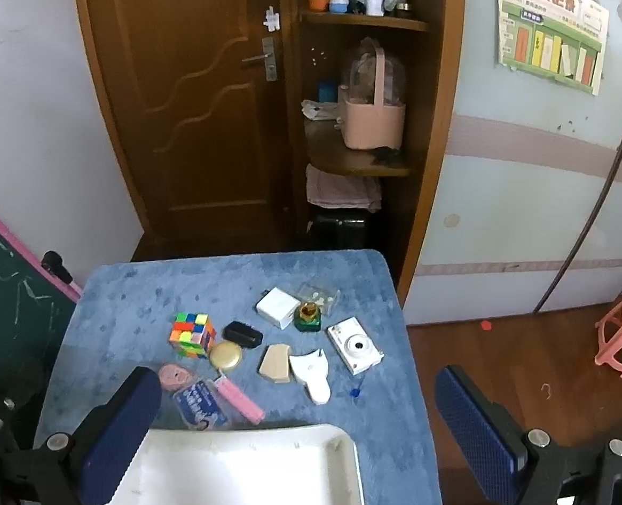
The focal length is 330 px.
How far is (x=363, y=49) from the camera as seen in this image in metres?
0.806

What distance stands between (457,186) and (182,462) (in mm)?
866

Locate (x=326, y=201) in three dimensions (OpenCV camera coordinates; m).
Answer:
(0.053, -0.174, 1.115)

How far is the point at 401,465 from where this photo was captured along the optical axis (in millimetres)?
357

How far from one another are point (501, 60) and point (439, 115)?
21.9 cm

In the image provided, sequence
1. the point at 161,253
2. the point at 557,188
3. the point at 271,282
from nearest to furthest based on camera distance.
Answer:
the point at 271,282 < the point at 557,188 < the point at 161,253

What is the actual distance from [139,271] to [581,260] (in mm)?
1536

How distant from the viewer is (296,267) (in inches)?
24.59

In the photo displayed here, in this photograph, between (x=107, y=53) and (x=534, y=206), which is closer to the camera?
(x=534, y=206)

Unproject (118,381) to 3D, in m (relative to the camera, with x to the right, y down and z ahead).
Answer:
(-0.316, 0.208, 0.444)

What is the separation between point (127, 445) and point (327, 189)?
44.18 inches

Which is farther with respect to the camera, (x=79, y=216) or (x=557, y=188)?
(x=79, y=216)

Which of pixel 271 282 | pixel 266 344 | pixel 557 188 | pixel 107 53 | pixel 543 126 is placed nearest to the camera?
pixel 266 344

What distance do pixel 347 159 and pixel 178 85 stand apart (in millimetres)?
814

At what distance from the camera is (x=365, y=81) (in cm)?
78.0

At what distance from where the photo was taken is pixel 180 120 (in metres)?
1.252

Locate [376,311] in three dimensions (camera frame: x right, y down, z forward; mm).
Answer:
(111, 99, 545)

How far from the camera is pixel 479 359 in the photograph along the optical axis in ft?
3.745

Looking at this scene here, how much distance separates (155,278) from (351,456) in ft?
1.631

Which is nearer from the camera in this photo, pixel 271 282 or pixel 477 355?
pixel 271 282

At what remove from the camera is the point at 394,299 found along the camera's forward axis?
564 mm

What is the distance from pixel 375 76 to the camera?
75.5 centimetres

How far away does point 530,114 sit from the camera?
0.653m
